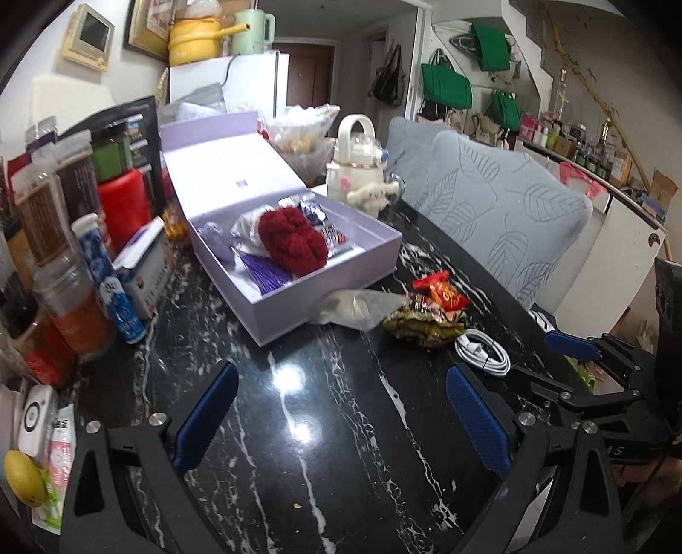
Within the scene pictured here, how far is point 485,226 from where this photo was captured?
1.642ft

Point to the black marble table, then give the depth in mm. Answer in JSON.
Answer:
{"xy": [341, 426], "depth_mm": 198}

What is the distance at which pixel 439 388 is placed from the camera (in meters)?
0.23

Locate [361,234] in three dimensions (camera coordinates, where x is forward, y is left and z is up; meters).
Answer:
(0.395, -0.034, 0.083)

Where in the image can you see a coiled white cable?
(481, 351)

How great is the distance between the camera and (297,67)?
106.61 inches

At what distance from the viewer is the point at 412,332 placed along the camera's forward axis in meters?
0.26

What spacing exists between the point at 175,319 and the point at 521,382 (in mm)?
342

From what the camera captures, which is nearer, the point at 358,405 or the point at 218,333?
the point at 358,405

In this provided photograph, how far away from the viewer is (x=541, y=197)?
39.2cm

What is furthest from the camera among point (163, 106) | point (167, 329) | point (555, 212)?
point (163, 106)

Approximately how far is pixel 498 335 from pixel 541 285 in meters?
0.23

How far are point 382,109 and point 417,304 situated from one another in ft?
8.54

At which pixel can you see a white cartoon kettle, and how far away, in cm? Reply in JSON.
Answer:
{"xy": [362, 170], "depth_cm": 37.8}

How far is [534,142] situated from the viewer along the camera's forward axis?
3.747 feet

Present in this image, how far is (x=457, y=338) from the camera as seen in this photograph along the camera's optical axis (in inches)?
10.48

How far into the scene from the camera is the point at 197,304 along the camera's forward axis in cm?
29.1

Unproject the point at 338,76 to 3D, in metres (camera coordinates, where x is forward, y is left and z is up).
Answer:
(2.802, 0.012, 2.999)

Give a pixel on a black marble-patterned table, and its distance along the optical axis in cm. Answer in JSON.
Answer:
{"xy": [323, 409], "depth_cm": 21.0}

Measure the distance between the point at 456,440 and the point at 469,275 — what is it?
10.74 inches

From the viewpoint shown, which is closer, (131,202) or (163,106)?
(131,202)
